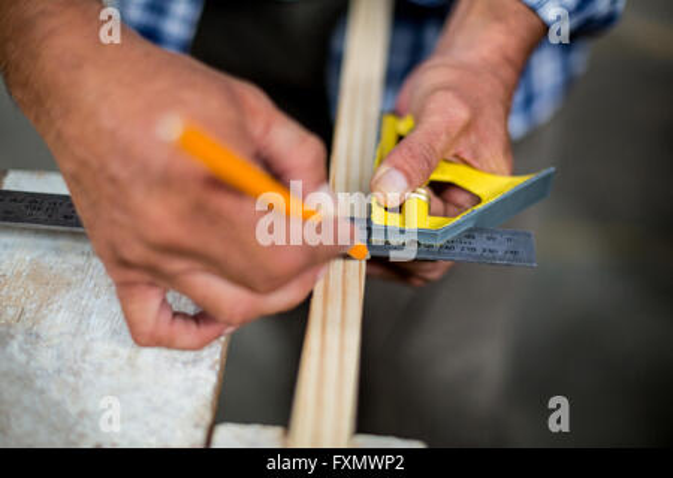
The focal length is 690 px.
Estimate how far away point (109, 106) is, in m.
0.505
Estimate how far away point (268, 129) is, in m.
0.540
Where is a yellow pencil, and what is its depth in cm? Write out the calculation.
Position in the image: (238, 171)
Edges: (162, 124), (367, 253)
Size in the image = √((367 - 162)² + (253 - 124)²) = 242 px
Real size ≈ 15.0 cm
Distance from the camera = focal length × real size / size in the image = 690 × 15.0 / 242 = 42.8 cm
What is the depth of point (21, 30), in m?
0.599
